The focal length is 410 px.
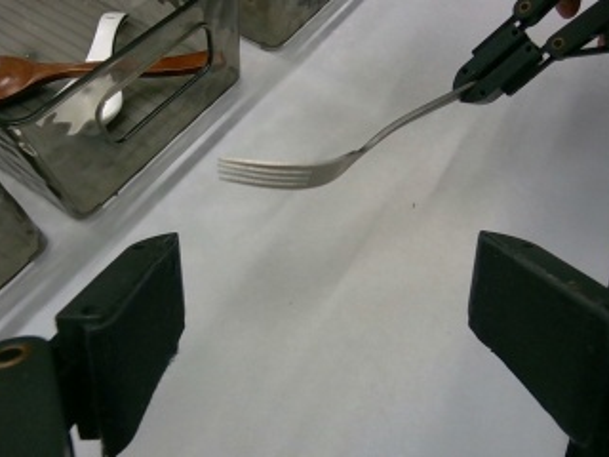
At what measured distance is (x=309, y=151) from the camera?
265 mm

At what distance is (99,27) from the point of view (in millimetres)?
282

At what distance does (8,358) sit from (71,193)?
165 mm

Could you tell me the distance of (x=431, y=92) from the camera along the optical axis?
0.303m

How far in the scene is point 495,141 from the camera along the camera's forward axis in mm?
285

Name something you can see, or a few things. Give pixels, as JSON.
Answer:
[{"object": "fork", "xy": [311, 172]}]

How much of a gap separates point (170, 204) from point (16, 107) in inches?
4.84

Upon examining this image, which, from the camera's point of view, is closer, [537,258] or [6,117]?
[537,258]

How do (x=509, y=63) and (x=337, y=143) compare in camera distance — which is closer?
(x=509, y=63)

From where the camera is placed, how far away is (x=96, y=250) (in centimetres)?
21.7

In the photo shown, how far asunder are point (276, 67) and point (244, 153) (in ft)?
0.273

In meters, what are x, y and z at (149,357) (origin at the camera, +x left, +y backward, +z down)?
(0.030, -0.079, 0.025)

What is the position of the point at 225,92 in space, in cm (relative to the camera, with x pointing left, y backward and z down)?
(5.5, -28.3, -9.4)

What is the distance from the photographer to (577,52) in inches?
7.79

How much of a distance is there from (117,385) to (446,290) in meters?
0.192

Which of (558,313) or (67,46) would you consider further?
(67,46)

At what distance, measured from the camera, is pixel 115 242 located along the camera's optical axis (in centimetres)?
22.0

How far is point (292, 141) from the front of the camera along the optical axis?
26.8 cm
